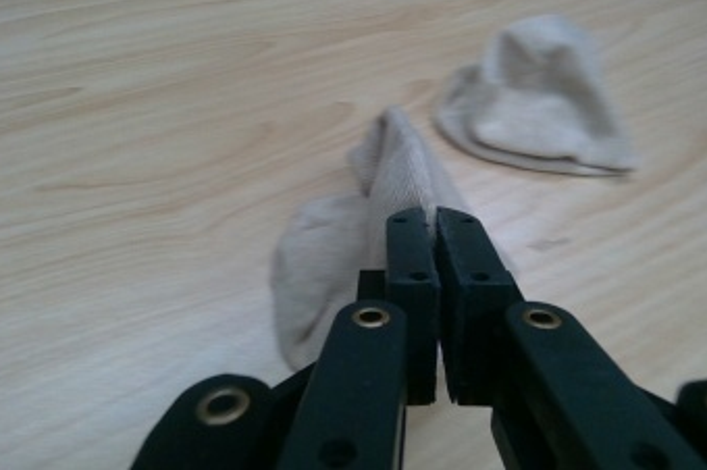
**Question:** How wide does the beige sock at x=527, y=115 measure? I need it in mm.
**Answer:** 76

**Question:** the depth at the beige sock at x=527, y=115? I need it in mm.
**Answer:** 221

